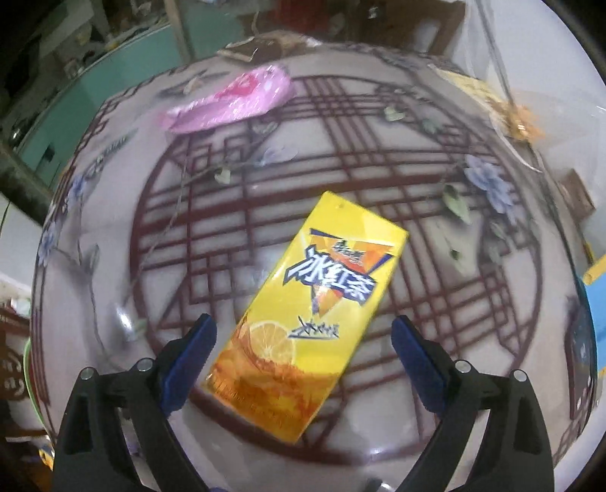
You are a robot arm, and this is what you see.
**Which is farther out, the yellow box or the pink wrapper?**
the pink wrapper

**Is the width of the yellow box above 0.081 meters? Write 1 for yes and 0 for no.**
0

